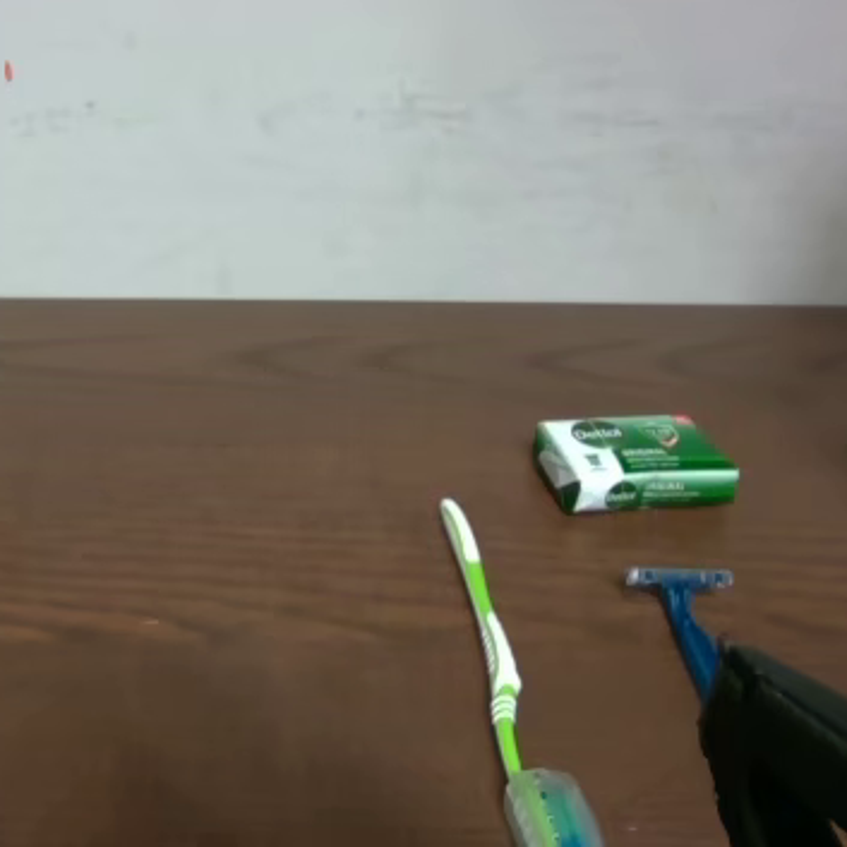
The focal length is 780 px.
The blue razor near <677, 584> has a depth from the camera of 34 centimetres.
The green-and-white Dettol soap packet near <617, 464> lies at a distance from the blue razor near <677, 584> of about 7 centimetres.
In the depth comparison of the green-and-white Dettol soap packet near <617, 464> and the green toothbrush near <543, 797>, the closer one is the green toothbrush.
